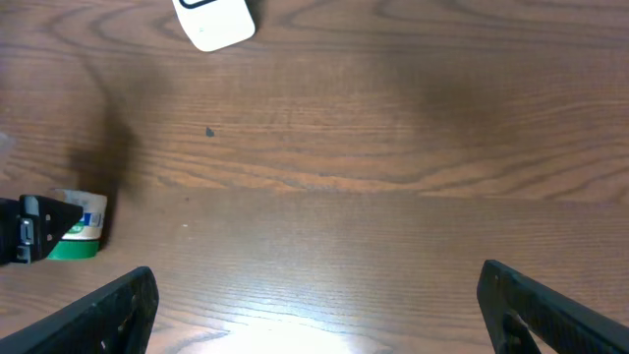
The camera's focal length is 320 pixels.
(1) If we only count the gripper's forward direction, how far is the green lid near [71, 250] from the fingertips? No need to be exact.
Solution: 241 millimeters
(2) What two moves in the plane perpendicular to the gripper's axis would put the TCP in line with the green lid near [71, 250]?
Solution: left by 296 millimeters / down by 173 millimeters
